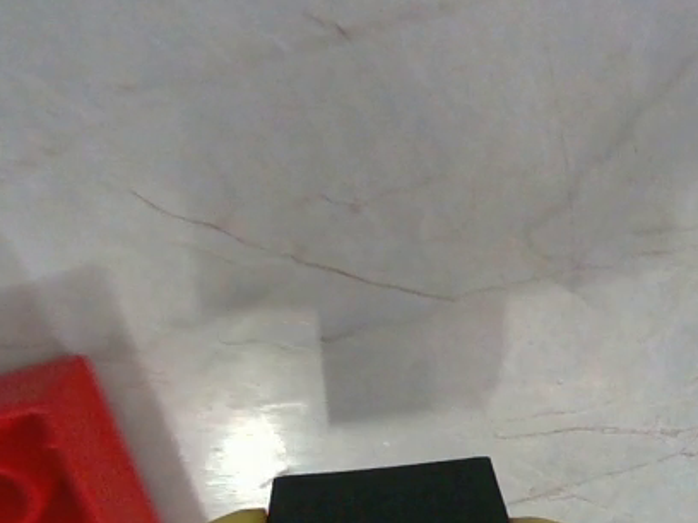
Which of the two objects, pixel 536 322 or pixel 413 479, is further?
pixel 536 322

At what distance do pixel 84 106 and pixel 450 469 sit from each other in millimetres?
83

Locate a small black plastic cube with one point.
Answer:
(387, 522)

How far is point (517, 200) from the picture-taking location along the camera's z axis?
0.398 ft

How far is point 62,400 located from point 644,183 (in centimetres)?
10.8

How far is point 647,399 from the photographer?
133 mm

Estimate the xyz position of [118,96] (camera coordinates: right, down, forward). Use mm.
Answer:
(-38, -27, 115)

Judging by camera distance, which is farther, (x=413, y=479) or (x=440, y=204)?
(x=440, y=204)

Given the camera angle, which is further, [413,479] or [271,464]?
[271,464]

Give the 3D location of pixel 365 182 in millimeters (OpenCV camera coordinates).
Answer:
(3, -14, 120)

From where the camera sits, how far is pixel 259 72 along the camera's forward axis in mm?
115

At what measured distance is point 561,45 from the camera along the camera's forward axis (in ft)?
0.38

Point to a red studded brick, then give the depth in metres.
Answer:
[2, 503], 0.114 metres

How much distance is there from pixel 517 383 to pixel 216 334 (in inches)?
2.34

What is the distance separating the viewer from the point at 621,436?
135mm

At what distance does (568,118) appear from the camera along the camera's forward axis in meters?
0.12

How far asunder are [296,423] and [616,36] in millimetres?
92

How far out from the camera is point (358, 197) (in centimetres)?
12.1

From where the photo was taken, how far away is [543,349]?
0.13 m
